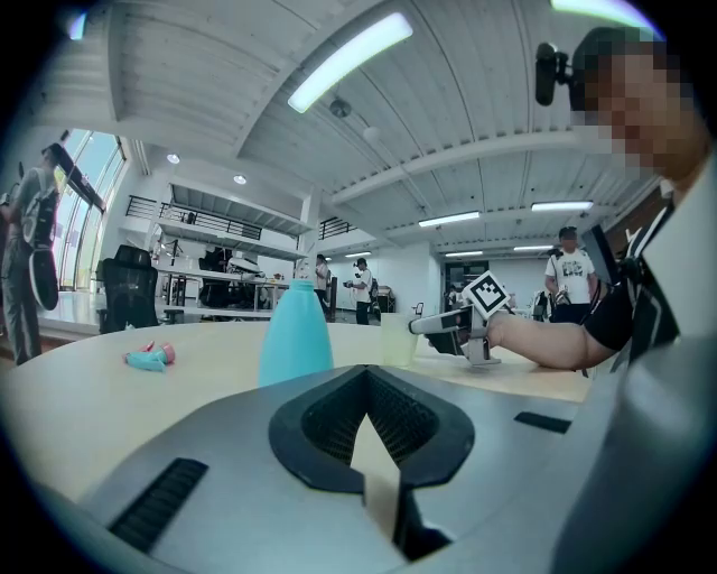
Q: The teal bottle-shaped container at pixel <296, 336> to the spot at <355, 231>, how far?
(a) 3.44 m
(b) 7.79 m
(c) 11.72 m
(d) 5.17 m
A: (d)
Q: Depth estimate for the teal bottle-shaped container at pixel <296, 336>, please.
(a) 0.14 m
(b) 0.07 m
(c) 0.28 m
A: (a)
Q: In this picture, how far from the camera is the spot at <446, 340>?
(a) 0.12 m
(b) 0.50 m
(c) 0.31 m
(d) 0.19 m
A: (c)
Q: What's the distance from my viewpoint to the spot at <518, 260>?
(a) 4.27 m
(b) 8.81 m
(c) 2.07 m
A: (a)
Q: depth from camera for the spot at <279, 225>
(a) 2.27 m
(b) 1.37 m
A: (a)
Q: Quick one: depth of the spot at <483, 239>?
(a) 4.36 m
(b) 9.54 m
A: (a)
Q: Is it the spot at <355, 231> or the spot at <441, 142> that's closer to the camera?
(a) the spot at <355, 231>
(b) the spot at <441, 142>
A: (b)
